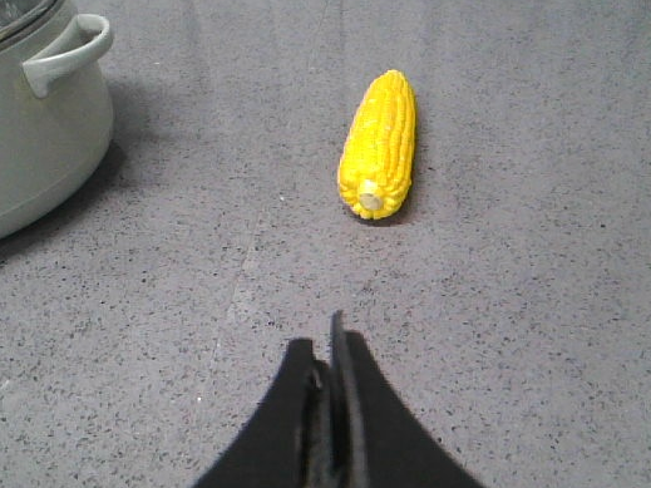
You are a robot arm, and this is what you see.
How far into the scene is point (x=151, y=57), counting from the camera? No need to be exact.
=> 633 mm
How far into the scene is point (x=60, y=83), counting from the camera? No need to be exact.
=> 395 mm
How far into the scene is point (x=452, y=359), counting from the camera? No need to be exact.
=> 349 mm
